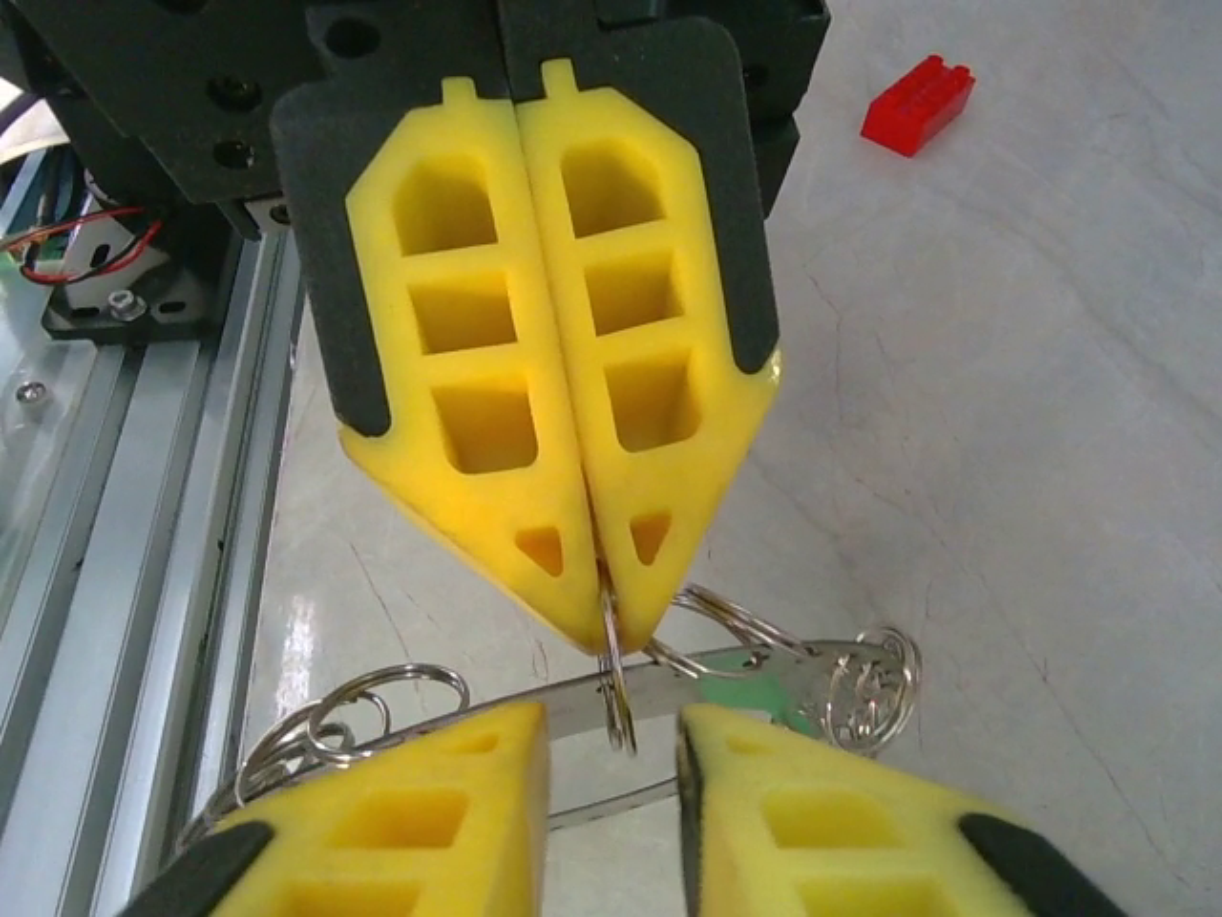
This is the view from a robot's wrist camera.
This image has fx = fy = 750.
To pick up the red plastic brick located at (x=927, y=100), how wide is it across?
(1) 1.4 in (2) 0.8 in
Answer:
1
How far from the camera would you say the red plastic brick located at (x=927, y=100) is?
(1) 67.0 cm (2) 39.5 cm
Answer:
2
